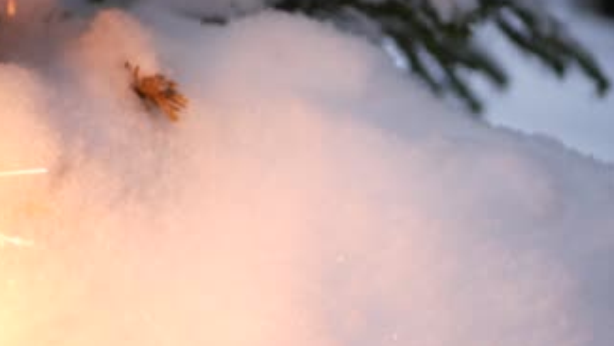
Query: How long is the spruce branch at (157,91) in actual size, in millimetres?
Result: 45 mm
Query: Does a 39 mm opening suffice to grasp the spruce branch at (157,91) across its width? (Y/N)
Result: Y
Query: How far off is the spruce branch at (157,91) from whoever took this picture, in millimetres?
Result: 803 mm
